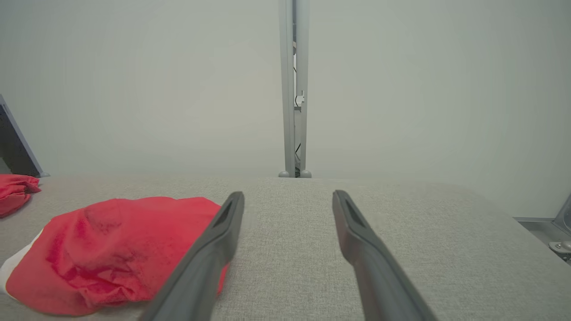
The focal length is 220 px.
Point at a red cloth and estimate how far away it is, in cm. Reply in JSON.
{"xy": [105, 253], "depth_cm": 19.2}
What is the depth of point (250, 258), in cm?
25.9
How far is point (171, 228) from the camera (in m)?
0.20
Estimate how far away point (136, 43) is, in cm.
61.4
